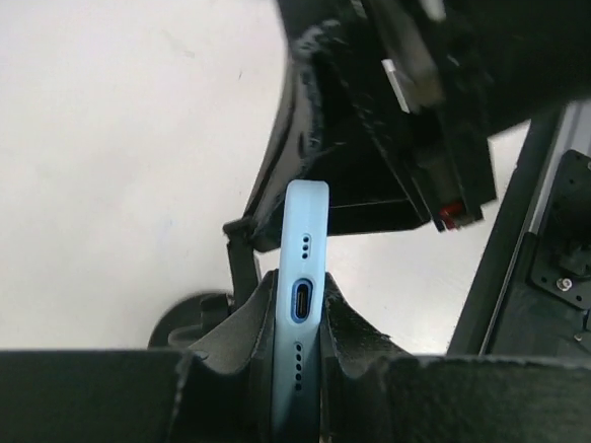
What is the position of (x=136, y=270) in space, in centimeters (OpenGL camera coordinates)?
(-15.0, -4.6, -37.6)

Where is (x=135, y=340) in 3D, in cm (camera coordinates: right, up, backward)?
(-14.3, -10.6, -35.2)

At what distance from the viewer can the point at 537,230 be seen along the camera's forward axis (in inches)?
16.71

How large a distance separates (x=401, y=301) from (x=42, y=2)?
21.08 inches

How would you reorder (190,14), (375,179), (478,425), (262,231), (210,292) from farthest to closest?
(190,14)
(210,292)
(262,231)
(375,179)
(478,425)

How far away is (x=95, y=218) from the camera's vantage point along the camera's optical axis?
392mm

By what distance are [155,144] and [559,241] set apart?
1.457ft

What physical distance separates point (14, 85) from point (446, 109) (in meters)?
0.492

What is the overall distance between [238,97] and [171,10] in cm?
15.3

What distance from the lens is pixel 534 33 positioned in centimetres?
9.5

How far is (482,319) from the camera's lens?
0.385 metres

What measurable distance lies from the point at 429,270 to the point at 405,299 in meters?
0.041

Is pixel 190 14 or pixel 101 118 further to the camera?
pixel 190 14

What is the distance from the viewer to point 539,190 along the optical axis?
44.7 centimetres

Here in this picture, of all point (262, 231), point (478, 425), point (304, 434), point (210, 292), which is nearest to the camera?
point (478, 425)

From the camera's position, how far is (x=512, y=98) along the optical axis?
0.102 metres

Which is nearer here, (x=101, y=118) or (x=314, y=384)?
(x=314, y=384)

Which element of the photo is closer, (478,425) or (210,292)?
(478,425)

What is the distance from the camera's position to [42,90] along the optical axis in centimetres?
43.6

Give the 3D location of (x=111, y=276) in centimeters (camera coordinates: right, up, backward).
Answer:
(-17.3, -5.1, -37.2)

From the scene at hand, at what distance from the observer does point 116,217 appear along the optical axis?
39.5 cm

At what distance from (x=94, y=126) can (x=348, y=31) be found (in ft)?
1.317

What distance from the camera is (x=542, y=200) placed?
1.444 ft
